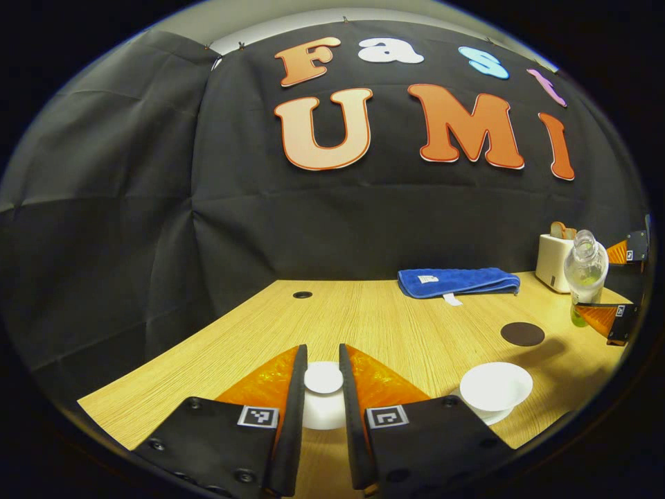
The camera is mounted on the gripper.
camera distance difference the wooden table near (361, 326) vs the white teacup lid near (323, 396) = 34.5 centimetres.
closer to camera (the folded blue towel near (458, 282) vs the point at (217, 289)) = The folded blue towel near (458, 282).
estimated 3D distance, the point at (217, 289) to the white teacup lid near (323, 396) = 76.1 centimetres.
